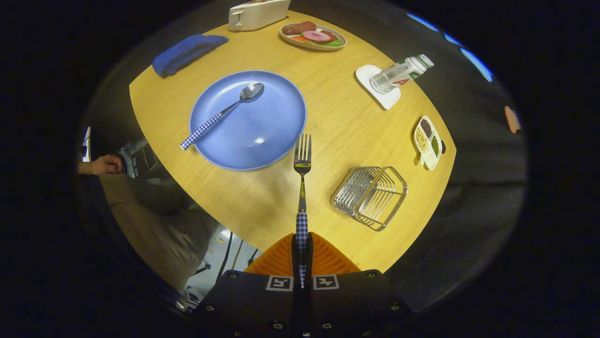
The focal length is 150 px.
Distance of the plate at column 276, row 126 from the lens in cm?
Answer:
25.1
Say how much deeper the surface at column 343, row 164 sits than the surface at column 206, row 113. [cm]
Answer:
8.2
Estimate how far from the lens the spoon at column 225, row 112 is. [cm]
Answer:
21.7
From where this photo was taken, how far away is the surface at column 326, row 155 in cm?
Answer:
28.5
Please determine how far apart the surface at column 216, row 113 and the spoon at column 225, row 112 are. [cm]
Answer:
2.1
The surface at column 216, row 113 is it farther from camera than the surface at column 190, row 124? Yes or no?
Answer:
Yes.
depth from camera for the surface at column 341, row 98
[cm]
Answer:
28.9
